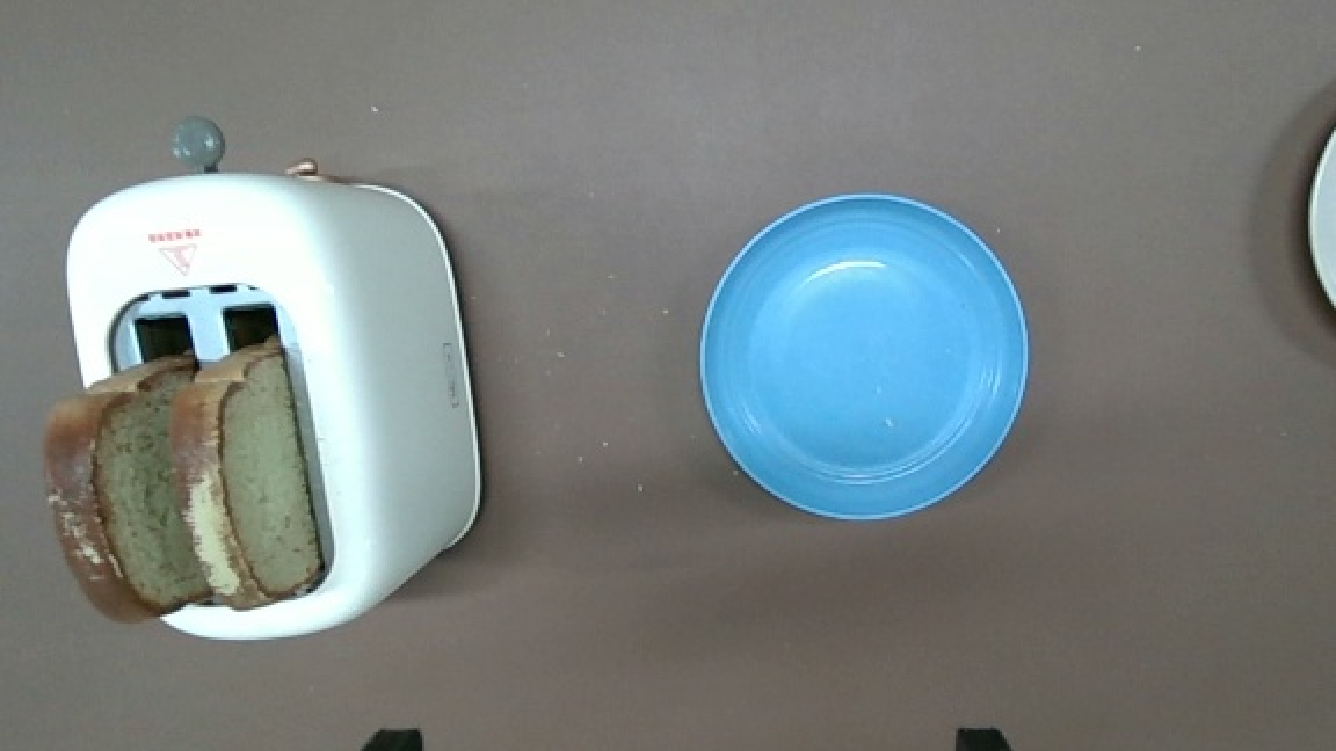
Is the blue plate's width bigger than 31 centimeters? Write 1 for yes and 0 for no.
0
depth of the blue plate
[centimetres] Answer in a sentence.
Seen from the camera, the blue plate lies at a depth of 56.1 centimeters.
